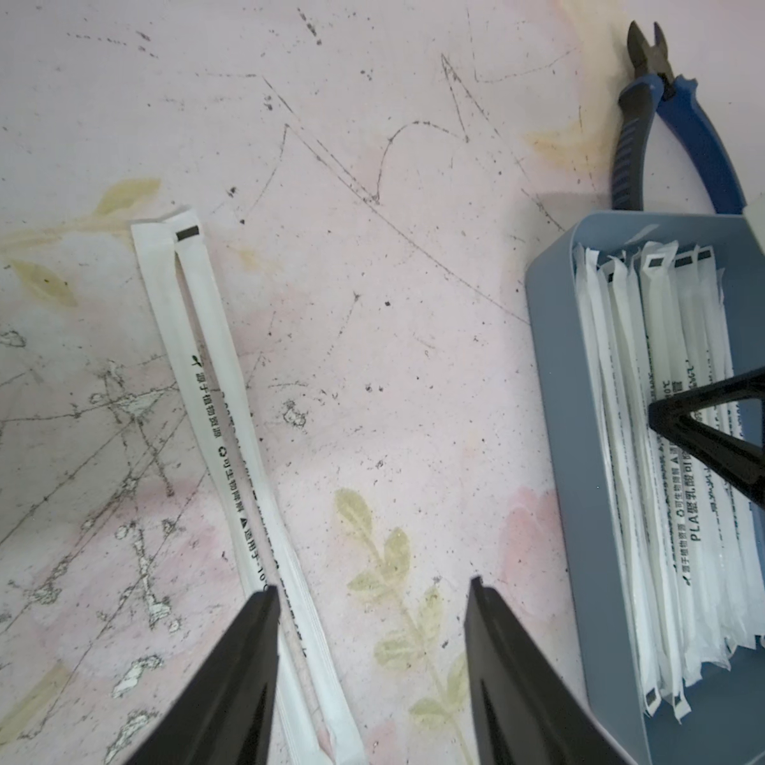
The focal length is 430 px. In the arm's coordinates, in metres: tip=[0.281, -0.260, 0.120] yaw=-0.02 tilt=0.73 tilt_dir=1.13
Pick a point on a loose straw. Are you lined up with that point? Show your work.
Loose straw: pixel (244, 425)
Where the gripper would land if lowered straight down: (295, 537)
Offset right in the picture ≈ -0.024 m
Offset up in the picture ≈ 0.046 m
Picture right, in the arm's axes = (cos(yaw), sin(yaw)) = (cos(-0.02), sin(-0.02)) = (1.000, -0.020)
Picture up, in the arm's axes = (-sin(yaw), cos(yaw)) = (0.020, 1.000)
Move = offset right × picture right + offset up × picture up = -0.024 × (1.000, -0.020) + 0.046 × (0.020, 1.000) = (-0.023, 0.046) m
New position = tip + move = (0.281, -0.260) + (-0.023, 0.046) = (0.258, -0.214) m
Length of the move = √((-0.023)² + 0.046²) = 0.051 m
Lined up (within 0.02 m)? 0.051 ≥ 0.02, so no
